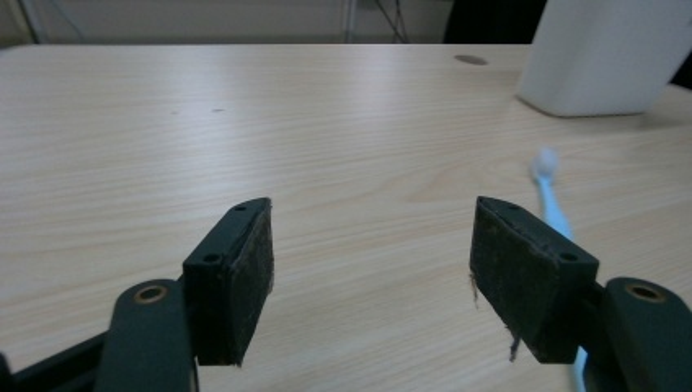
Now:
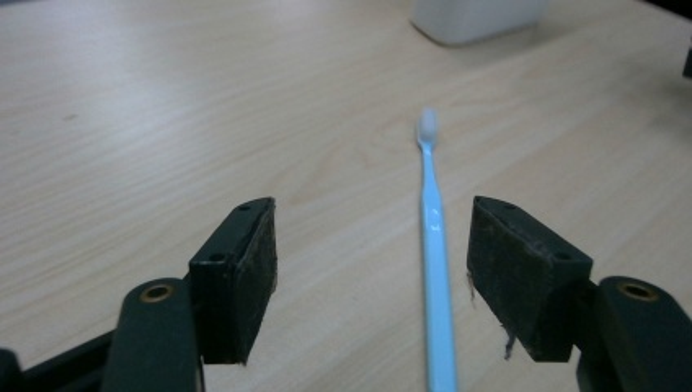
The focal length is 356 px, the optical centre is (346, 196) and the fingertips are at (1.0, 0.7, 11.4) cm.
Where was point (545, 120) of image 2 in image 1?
[670, 184]
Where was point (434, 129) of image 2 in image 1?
[552, 168]
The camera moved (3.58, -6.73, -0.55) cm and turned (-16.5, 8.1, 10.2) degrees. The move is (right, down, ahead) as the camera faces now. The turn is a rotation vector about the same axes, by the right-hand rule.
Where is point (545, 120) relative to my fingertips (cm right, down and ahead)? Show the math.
Same point in image 1: (670, 184)
Lens distortion: small
Corrected for the turn = (670, 184) rotated by (16.5, -8.1, -10.2) degrees = (591, 33)
Shift in y = 33 - 120 = -87 px
Pixels from centre = 33 - 196 = -163 px
Depth = (focal length * move down - pixels from centre * move ahead) / shift = (356 * (-6.73) - (-163) * (-0.55)) / (-87) = (-2395.88 - 89.65) / (-87) = -2485.53 / (-87) = 28.6 cm
Right of the camera ~ 16.2 cm
Down from the camera ~ -6.2 cm
From the fingertips = (right, down, depth) - fingertips = (16.2, -6.2, 28.6) - (1.0, 0.7, 11.4) = (15.2, -6.9, 17.2) cm
If I closed now, would that point be between the fingertips? no
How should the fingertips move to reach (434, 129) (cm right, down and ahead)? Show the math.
Same point in image 1: (552, 168)
Lens distortion: small
Corrected for the turn = (552, 168) rotated by (16.5, -8.1, -10.2) degrees = (485, 32)
Shift in y = 32 - 129 = -97 px
Pixels from centre = 32 - 196 = -164 px
Depth = (focal length * move down - pixels from centre * move ahead) / shift = (356 * (-6.73) - (-164) * (-0.55)) / (-97) = (-2395.88 - 90.2) / (-97) = -2486.08 / (-97) = 25.6 cm
Right of the camera = (x - centre x) * depth / focal length = (434 - 346) * 25.6 / 356 = 6.3 cm
Down from the camera = (y - centre y) * depth / focal length = (129 - 196) * 25.6 / 356 = -4.8 cm
From the fingertips = (right, down, depth) - fingertips = (6.3, -4.8, 25.6) - (1.0, 0.7, 11.4) = (5.3, -5.5, 14.2) cm
If I closed now, would that point be between the fingertips? no
